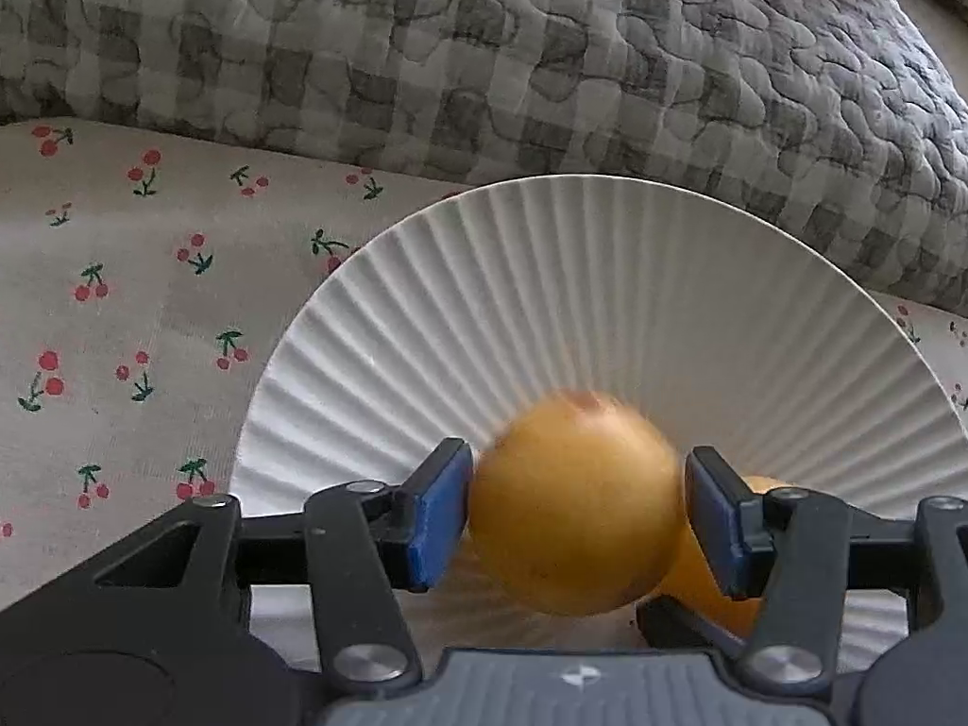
**Pushing it toward the image centre, which direction does the white ribbed plate at column 655, row 295 go: right or left?**
Left.

**If you counted objects on each side of the photo's vertical midline, which side's count, right or left, would include the white ribbed plate at column 655, row 295?**
Right.

